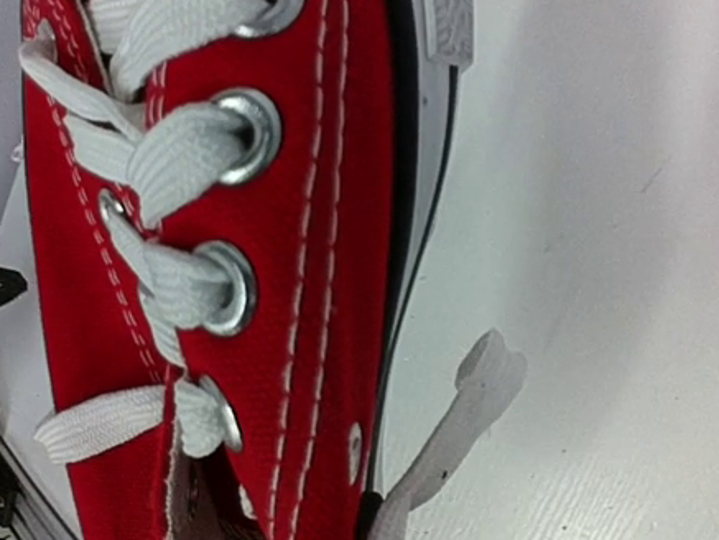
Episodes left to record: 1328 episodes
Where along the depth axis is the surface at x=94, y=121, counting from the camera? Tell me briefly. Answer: Approximately 80 mm.
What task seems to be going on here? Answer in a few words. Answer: Handling or lacing a shoe
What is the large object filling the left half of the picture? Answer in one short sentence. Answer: It is a red canvas shoe with white laces.
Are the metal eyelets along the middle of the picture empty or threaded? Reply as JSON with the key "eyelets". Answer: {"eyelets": "threaded"}
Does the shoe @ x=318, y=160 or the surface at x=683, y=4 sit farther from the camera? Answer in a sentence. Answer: The surface at x=683, y=4 is the farther one.
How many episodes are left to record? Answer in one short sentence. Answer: There are 1328 episodes left to record.
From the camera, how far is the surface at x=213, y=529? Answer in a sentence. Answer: I'd estimate 81 mm.
